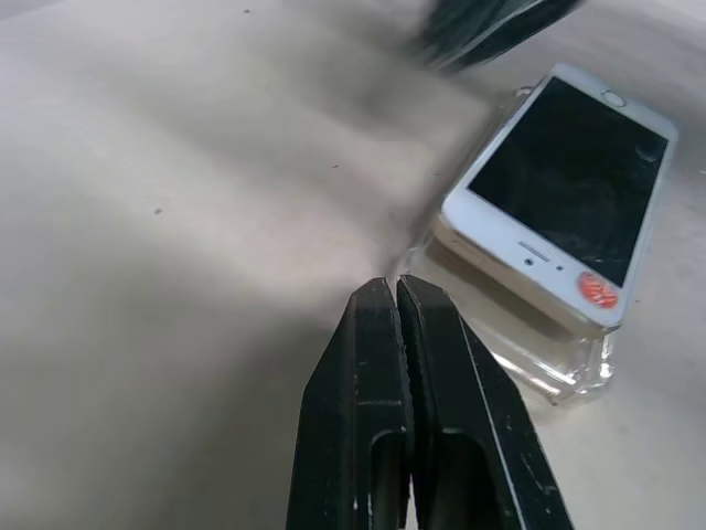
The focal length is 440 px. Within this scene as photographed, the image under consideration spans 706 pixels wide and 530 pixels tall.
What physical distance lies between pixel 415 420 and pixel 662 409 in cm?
8.6

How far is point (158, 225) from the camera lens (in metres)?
0.108

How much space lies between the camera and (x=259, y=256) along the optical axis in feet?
0.358

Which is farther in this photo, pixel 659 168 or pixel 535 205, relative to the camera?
pixel 659 168

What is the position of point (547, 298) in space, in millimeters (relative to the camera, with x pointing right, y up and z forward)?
(48, -8, 106)

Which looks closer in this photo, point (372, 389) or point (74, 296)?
point (372, 389)

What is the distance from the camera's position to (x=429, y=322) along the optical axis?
0.073 metres

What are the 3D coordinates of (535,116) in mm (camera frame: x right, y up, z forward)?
(62, 51, 146)

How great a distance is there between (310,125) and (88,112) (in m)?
0.064

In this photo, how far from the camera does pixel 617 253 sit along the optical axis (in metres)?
0.117

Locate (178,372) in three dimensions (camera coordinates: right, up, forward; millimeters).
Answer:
(-36, -22, 89)

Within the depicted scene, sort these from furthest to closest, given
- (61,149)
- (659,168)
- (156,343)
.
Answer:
(659,168) > (61,149) > (156,343)

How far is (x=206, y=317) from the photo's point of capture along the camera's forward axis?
0.097m

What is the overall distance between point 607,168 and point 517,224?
0.163ft

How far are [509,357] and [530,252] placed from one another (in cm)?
2.7

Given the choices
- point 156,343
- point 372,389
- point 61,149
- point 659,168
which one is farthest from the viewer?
point 659,168

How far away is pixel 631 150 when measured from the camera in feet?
0.488

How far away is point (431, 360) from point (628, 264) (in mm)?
81

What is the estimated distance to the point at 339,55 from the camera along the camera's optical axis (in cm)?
16.3

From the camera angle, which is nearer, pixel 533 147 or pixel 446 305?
pixel 446 305

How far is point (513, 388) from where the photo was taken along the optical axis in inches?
2.50

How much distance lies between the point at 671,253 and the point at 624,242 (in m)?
0.038

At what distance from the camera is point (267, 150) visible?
13.0 centimetres
